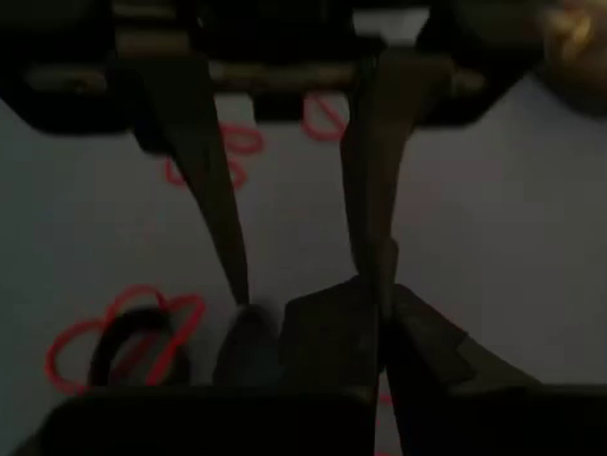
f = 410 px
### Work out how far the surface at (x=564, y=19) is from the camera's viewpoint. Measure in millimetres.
333 millimetres

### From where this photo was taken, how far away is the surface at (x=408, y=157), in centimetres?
29.1 centimetres

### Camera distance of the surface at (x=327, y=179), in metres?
0.277 metres

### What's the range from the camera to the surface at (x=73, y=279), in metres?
0.229 metres

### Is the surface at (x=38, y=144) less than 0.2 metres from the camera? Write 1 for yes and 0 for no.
0

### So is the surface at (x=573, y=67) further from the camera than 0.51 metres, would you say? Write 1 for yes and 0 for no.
0

